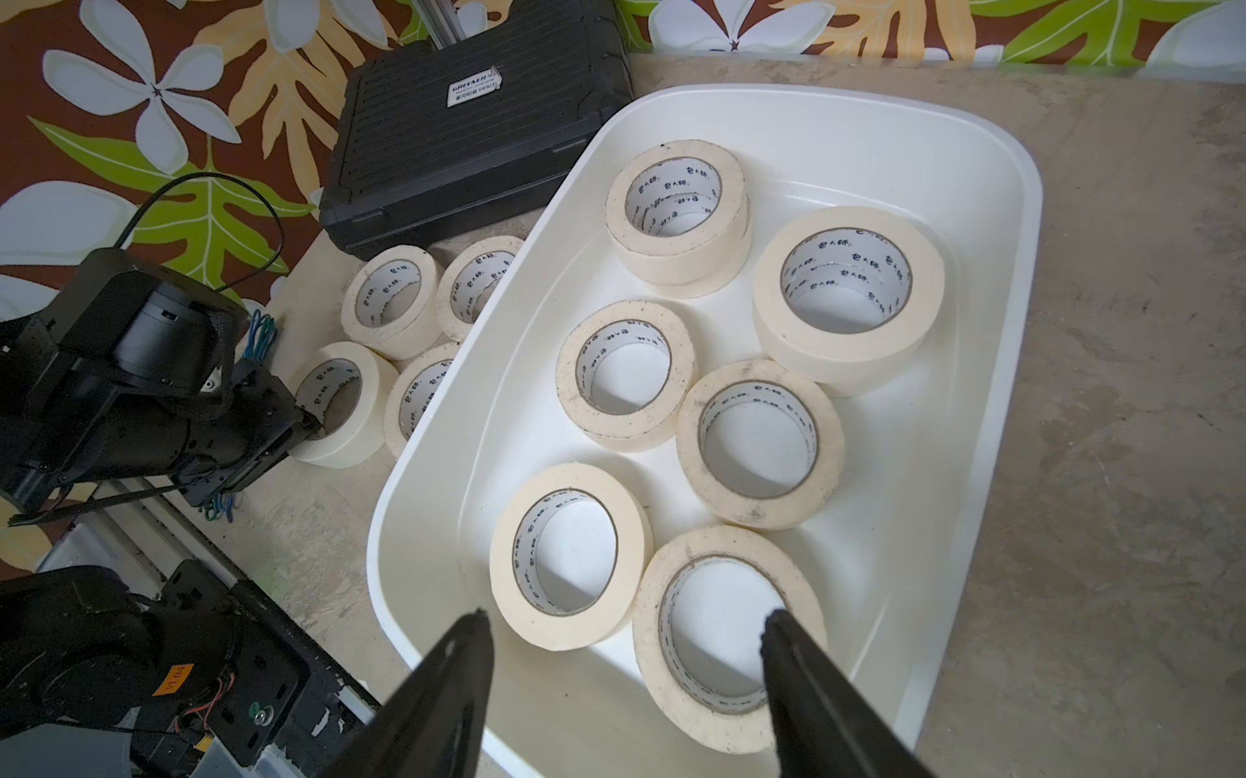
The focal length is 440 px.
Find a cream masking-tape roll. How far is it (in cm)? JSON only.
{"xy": [850, 268], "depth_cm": 34.8}
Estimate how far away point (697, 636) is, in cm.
30.0
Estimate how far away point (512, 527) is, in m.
0.325
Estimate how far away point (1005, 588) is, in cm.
27.2
